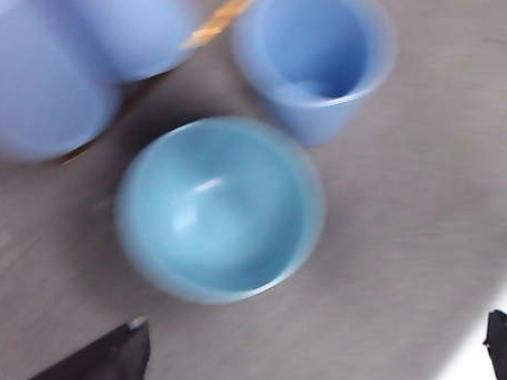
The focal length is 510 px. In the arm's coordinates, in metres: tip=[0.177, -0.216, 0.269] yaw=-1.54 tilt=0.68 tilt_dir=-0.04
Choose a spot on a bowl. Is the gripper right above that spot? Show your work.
Bowl: pixel (219, 203)
Spot straight below the gripper: (301, 360)
Error right in the picture: about -0.061 m
Error up in the picture: about 0.110 m
Picture right, in the arm's axes = (cos(yaw), sin(yaw)) = (cos(-1.54), sin(-1.54)) = (0.031, -1.000)
Picture up, in the arm's axes = (-sin(yaw), cos(yaw)) = (1.000, 0.031)
Move = error right * picture right + error up * picture up = -0.061 * (0.031, -1.000) + 0.110 * (1.000, 0.031) = (0.108, 0.064) m
New position = tip + move = (0.177, -0.216) + (0.108, 0.064) = (0.285, -0.152) m
Distance to move = sqrt(0.108^2 + 0.064^2) = 0.126 m
Lined up (within 0.02 m)? 0.126 >= 0.02, so no
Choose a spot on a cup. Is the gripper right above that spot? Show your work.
Cup: pixel (315, 40)
Spot straight below the gripper: (301, 360)
Error right in the picture: about 0.007 m
Error up in the picture: about 0.224 m
Picture right, in the arm's axes = (cos(yaw), sin(yaw)) = (cos(-1.54), sin(-1.54)) = (0.031, -1.000)
Picture up, in the arm's axes = (-sin(yaw), cos(yaw)) = (1.000, 0.031)
Move = error right * picture right + error up * picture up = 0.007 * (0.031, -1.000) + 0.224 * (1.000, 0.031) = (0.224, 0.000) m
New position = tip + move = (0.177, -0.216) + (0.224, 0.000) = (0.401, -0.216) m
Distance to move = sqrt(0.224^2 + 0.000^2) = 0.224 m
Lined up (within 0.02 m)? 0.224 >= 0.02, so no
